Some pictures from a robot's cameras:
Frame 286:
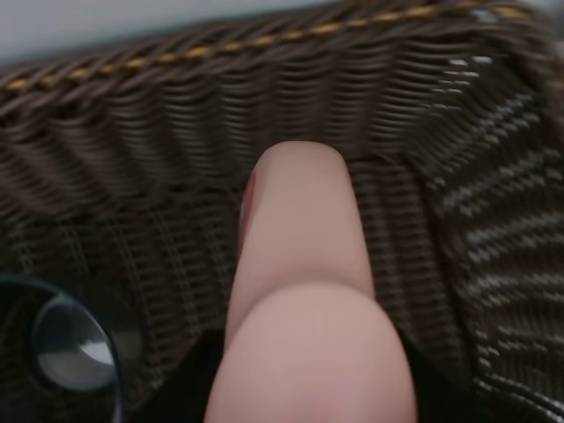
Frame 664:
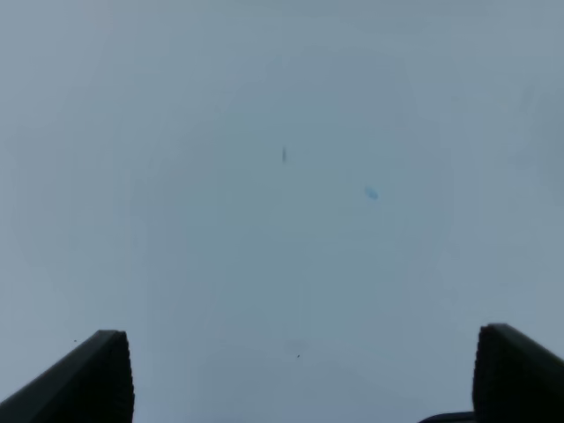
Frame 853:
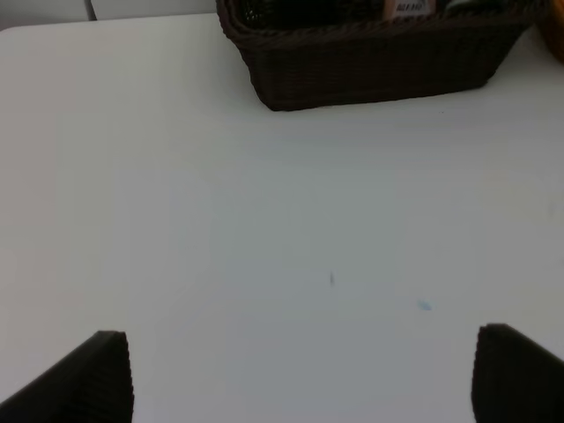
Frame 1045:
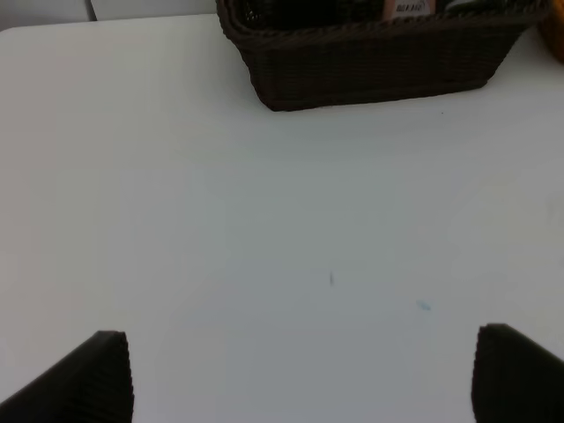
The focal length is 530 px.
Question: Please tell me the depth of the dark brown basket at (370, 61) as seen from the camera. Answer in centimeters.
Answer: 48.9cm

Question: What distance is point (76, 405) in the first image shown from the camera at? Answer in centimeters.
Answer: 26.6cm

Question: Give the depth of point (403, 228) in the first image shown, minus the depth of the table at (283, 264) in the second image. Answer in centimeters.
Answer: -10.0cm

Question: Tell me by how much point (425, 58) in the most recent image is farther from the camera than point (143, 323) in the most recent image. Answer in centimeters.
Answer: 9.7cm

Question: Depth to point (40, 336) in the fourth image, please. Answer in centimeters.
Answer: 39.4cm

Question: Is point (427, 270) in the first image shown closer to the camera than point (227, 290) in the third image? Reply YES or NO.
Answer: YES

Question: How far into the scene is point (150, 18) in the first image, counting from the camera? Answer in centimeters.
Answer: 27.8cm

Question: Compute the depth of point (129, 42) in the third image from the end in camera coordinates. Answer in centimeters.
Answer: 39.4cm

